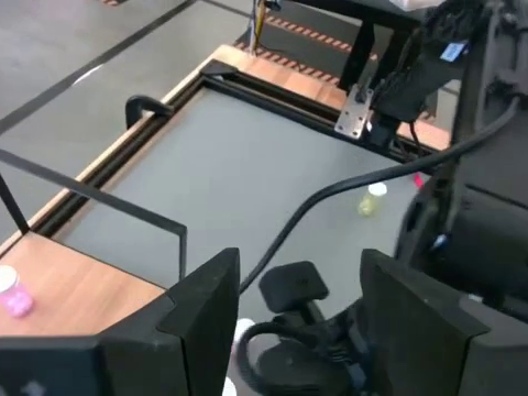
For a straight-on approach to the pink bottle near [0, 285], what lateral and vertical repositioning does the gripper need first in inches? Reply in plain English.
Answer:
Move the gripper 9.7 inches left and 4.7 inches down.
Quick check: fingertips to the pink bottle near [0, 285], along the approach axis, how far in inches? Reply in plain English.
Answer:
6.6 inches.
